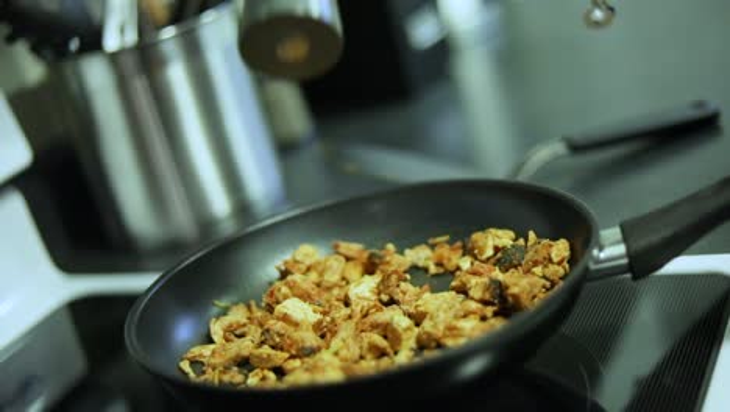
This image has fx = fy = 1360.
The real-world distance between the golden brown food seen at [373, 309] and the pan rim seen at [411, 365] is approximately 0.152 meters.
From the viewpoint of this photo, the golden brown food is 0.819 meters away.
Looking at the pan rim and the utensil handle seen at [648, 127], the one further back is the utensil handle.
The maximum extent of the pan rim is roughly 0.251 meters.
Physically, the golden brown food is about 0.241 meters in length.
